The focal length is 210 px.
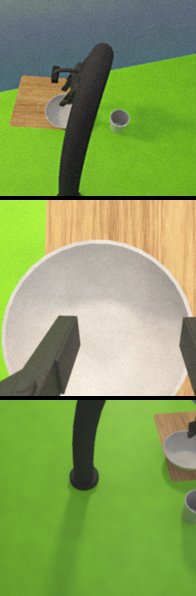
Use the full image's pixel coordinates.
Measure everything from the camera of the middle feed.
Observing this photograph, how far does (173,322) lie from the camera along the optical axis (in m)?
0.179

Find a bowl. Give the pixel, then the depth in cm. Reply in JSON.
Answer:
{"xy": [111, 327], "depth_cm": 21.0}

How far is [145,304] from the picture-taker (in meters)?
0.200

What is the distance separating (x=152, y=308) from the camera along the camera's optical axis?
0.196m

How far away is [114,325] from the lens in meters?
0.210

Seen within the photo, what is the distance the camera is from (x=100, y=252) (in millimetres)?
182

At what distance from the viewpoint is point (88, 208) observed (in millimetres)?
218

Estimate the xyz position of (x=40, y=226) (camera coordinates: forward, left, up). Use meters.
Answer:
(0.226, 0.058, 0.074)

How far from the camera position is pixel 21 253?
0.753 ft

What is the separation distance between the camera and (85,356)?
21.4 centimetres
